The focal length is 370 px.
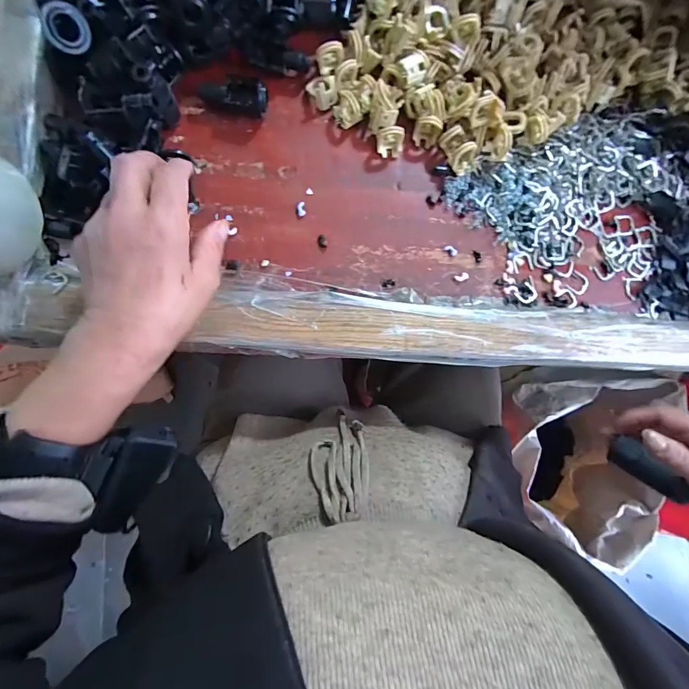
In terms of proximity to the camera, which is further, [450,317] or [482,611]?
[450,317]

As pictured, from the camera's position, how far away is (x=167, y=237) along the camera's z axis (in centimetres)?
20.5

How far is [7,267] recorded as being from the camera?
27.0 cm

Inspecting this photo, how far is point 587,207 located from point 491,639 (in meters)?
0.356

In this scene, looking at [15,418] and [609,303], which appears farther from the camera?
[609,303]

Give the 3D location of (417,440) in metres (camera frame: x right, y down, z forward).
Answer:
(0.066, 0.087, 0.337)

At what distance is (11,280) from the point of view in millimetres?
275

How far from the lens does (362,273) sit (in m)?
0.321

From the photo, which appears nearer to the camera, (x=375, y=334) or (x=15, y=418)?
(x=15, y=418)

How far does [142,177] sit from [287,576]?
0.738 feet

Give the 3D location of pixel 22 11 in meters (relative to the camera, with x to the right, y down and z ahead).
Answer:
(-0.235, -0.243, 0.270)

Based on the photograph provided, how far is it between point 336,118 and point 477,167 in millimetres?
131

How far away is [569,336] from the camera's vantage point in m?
0.323

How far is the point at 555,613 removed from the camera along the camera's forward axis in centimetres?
15.2

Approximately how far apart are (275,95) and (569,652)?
402 mm

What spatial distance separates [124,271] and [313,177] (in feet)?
0.602

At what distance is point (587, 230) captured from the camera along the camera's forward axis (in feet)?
1.134

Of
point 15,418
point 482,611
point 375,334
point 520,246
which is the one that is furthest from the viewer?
point 520,246

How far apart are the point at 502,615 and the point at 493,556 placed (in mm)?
35

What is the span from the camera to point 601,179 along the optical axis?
0.337 metres

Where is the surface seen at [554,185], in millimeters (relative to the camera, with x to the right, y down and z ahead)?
(186, -141, 329)

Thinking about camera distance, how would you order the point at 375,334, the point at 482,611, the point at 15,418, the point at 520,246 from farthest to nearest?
the point at 520,246 → the point at 375,334 → the point at 15,418 → the point at 482,611

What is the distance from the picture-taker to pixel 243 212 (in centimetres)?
31.1
